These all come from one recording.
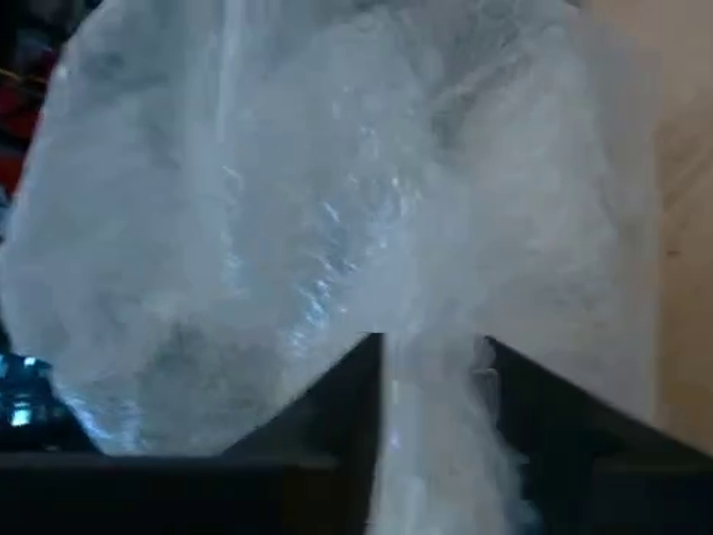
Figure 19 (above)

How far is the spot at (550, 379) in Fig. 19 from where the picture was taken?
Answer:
7.9 centimeters
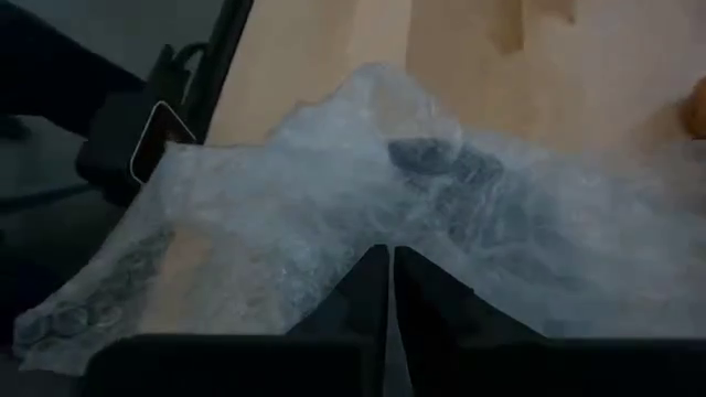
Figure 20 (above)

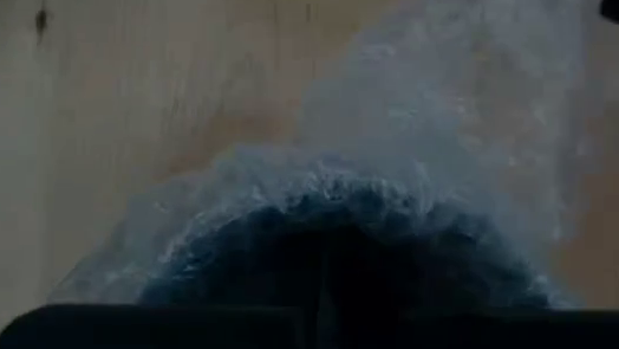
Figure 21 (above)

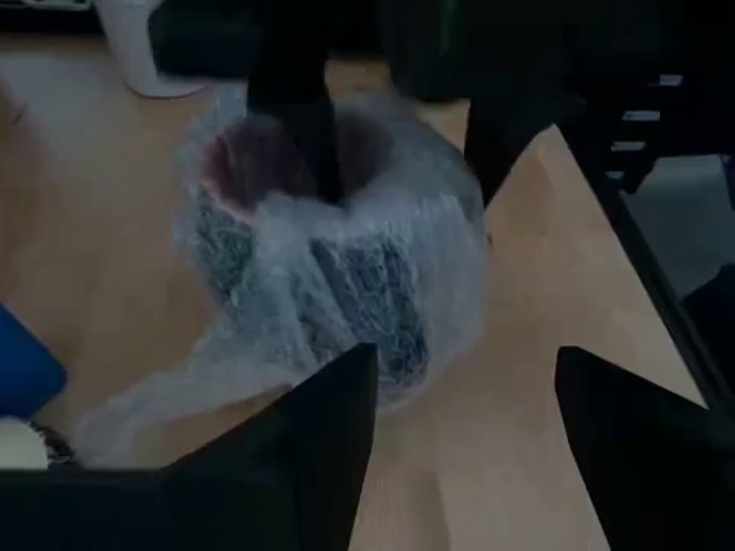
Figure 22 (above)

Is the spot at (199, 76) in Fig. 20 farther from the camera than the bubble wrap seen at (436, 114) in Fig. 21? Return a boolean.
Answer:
true
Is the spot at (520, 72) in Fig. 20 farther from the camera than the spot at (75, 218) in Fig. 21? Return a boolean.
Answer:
true
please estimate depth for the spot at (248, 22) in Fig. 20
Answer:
24.8 centimeters
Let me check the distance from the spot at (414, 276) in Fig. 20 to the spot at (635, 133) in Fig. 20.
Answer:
23.0 centimeters
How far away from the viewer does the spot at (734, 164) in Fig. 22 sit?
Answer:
157.9 centimeters
